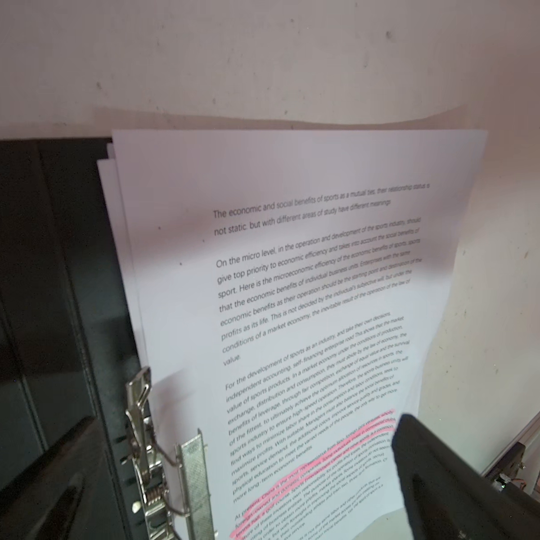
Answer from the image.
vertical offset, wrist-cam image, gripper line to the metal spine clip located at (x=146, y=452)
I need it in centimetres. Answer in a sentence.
In the gripper frame, the vertical correction needed to align with the metal spine clip located at (x=146, y=452) is 4.0 cm down.
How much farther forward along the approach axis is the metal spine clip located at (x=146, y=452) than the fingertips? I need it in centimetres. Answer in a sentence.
Depth-wise, along the approach, the metal spine clip located at (x=146, y=452) lies in front of the fingers by 2.3 cm.
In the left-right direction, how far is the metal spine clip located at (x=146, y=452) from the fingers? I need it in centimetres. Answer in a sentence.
The left/right gap between the gripper fingers and the metal spine clip located at (x=146, y=452) measures 4.1 cm to the left.
